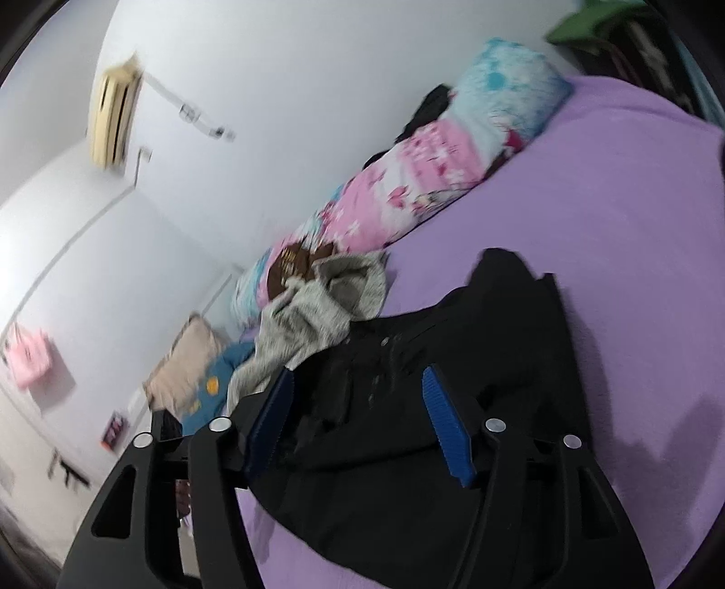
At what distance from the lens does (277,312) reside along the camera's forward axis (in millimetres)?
696

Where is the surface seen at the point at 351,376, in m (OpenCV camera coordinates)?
(-0.009, 0.115, 0.447)

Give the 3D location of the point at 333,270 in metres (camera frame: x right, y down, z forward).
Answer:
(-0.055, -0.082, 0.651)

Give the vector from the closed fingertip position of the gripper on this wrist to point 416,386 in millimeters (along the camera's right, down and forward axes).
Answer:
(68, 58, 183)

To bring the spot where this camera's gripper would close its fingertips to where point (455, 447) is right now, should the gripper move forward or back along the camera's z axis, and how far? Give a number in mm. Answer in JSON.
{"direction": "back", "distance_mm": 58}

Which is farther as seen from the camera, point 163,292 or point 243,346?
point 163,292

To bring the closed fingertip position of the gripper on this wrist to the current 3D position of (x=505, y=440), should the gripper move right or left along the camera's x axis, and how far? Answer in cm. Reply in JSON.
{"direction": "right", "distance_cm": 4.1}

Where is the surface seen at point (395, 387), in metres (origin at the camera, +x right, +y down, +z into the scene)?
(0.051, 0.108, 0.357)

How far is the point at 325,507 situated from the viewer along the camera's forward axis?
297 millimetres

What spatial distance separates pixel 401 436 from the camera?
11.10 inches

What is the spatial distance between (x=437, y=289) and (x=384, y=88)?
88.0 cm

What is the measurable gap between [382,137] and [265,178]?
0.645 m

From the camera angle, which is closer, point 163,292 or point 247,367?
point 247,367

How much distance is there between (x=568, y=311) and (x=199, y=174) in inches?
70.23

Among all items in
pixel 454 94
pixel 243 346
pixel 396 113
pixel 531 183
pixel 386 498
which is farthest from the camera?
pixel 243 346

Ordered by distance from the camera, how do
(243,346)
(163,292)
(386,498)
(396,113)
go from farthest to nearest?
(163,292) → (243,346) → (396,113) → (386,498)

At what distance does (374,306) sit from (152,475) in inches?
22.11

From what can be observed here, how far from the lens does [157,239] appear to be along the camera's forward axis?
5.152ft

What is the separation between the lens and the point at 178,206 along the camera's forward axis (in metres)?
1.570

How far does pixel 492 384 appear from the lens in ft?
0.745

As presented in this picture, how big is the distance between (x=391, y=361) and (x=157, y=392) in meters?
1.419

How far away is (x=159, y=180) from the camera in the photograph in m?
1.425

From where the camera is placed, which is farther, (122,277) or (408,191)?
(122,277)

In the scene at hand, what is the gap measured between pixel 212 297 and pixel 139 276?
21.75 inches

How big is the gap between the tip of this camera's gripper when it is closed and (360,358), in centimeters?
32.3

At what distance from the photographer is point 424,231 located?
69.1 cm

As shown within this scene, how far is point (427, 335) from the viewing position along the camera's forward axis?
36.4cm
